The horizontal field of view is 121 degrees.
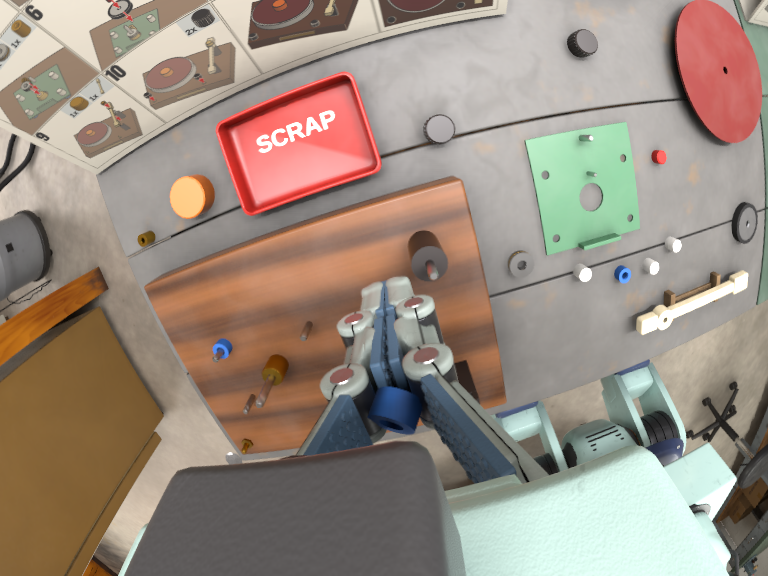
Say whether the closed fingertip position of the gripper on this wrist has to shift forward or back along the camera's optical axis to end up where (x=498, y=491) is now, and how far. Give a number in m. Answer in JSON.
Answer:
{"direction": "back", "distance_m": 0.127}

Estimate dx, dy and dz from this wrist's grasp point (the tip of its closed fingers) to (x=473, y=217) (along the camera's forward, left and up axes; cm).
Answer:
(13.4, -7.4, 7.5)

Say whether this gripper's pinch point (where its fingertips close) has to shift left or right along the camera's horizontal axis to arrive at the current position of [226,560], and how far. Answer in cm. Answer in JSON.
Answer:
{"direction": "left", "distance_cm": 1.7}

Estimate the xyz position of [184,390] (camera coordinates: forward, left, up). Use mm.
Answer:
(1460, 924, -475)

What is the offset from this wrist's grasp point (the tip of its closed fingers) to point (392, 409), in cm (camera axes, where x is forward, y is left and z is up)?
(-6.6, 0.1, -2.3)

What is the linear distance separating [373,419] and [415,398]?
0.051 ft

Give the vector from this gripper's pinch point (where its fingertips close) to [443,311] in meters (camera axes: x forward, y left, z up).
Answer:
(0.123, -0.045, -0.006)

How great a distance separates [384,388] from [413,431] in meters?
0.017

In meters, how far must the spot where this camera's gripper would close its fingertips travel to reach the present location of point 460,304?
0.134

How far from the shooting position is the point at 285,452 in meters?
0.416

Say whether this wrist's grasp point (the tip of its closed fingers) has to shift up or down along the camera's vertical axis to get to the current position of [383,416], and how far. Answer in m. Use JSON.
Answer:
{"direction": "down", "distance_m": 0.025}

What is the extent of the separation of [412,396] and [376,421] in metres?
0.015

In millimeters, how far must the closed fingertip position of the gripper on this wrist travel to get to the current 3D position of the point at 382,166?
165

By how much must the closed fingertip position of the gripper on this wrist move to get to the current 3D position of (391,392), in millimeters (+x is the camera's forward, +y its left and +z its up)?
(-62, 1, -19)

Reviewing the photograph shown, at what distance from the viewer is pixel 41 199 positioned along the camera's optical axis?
1.116m

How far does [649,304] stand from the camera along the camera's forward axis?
0.334 meters

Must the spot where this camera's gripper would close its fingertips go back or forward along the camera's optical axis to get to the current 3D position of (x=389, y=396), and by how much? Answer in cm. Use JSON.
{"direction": "back", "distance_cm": 6.3}

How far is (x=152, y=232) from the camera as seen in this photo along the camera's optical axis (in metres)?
0.310

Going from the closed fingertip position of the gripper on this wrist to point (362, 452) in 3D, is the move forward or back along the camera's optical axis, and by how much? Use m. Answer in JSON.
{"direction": "back", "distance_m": 0.140}

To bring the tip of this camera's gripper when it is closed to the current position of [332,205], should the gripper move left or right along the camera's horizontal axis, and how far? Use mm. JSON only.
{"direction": "left", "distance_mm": 48}
